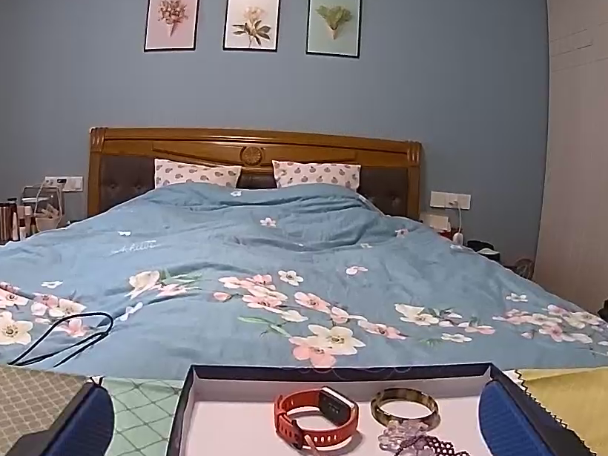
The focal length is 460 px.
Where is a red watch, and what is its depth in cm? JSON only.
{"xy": [334, 407], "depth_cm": 36.9}
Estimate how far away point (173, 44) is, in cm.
228.2
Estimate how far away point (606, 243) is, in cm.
193.4
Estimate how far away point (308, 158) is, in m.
2.330
